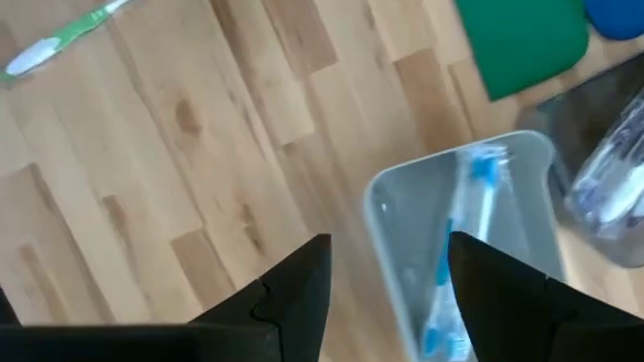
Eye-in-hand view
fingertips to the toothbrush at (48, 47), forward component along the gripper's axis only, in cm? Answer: 25.7 cm.
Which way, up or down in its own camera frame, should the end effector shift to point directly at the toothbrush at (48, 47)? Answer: Up.
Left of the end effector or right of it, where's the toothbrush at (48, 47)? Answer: Left.
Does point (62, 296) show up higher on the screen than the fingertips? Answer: No.
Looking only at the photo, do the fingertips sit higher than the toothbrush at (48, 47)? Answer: No.
